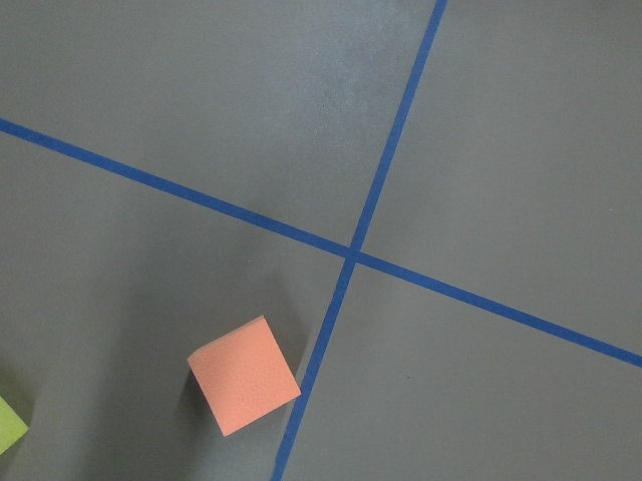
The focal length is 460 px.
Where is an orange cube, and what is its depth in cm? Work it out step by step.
Location: (246, 380)
Edges: (224, 335), (263, 414)
Apparent size = √((263 − 224)² + (414 − 335)²) = 88 px
Actual size ≈ 6.2 cm
Depth = focal length × actual size ÷ apparent size = 460 × 6.2 ÷ 88 = 32.4 cm
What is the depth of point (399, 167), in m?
0.423
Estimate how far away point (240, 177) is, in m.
0.405
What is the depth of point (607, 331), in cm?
42.8
